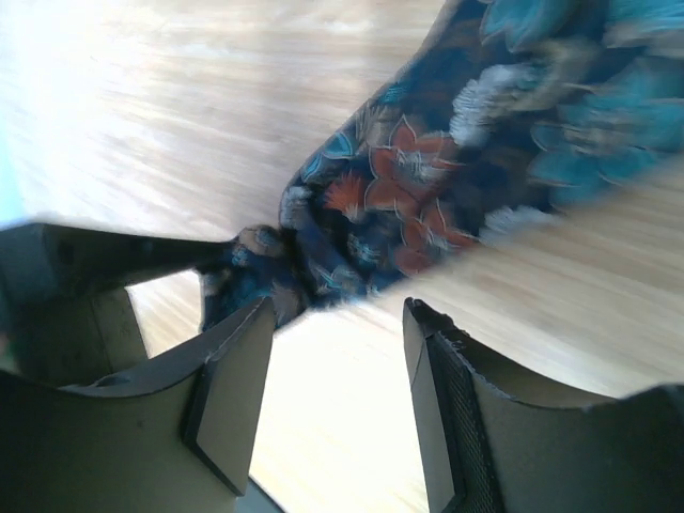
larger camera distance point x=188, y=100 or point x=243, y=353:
point x=188, y=100
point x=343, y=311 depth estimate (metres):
0.207
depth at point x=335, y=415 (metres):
0.236
